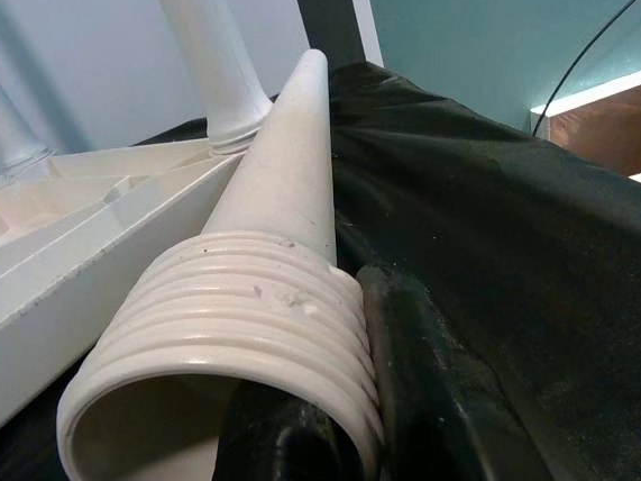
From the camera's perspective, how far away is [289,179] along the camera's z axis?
12.7 centimetres

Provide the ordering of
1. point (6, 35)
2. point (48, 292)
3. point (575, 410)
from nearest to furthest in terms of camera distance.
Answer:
point (575, 410), point (48, 292), point (6, 35)

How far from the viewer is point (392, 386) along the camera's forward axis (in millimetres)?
61

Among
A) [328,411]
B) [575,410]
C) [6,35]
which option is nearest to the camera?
[328,411]

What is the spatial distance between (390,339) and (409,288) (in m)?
0.012

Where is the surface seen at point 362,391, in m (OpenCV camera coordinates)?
(0.006, 0.021, 0.062)

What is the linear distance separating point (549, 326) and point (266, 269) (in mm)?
78

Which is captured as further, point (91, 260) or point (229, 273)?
point (91, 260)

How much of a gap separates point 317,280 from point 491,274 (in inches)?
3.00

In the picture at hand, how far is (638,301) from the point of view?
10.9 cm

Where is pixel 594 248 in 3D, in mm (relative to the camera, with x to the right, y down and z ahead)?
(74, 2, 124)

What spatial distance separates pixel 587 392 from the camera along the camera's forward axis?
0.095 meters

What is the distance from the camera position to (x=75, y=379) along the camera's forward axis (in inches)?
2.46

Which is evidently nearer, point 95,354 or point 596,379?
point 95,354

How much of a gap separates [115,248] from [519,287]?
13.6cm

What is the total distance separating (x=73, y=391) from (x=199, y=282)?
22 mm

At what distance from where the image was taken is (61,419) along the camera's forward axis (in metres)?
0.062

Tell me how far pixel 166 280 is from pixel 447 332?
1.66 inches

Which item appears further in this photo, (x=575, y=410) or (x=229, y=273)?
(x=575, y=410)

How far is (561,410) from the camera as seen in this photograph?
0.094 metres

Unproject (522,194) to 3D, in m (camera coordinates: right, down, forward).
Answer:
(0.067, -0.015, 0.151)

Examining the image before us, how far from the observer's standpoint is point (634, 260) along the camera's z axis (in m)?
0.118

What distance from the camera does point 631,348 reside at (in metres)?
0.100
